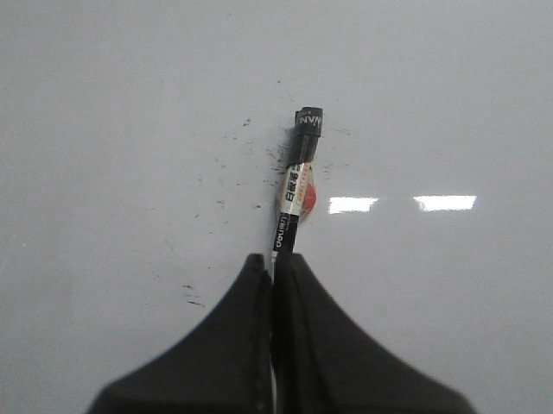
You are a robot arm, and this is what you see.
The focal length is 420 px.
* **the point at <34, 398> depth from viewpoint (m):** 0.339
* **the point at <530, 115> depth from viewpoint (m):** 0.326
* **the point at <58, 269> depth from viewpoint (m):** 0.347
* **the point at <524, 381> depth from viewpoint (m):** 0.307
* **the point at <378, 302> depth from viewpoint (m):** 0.321
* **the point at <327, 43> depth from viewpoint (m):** 0.344
